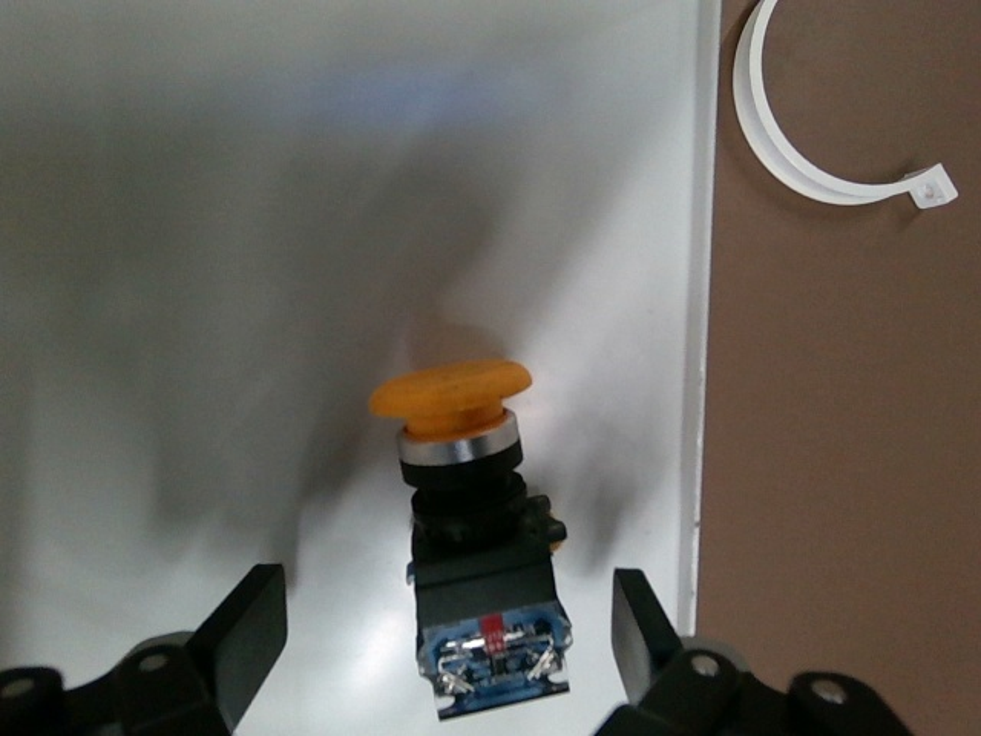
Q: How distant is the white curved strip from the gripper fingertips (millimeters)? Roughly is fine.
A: around 405 mm
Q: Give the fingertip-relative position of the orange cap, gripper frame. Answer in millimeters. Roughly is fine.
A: 0 mm left / 56 mm up / 24 mm back
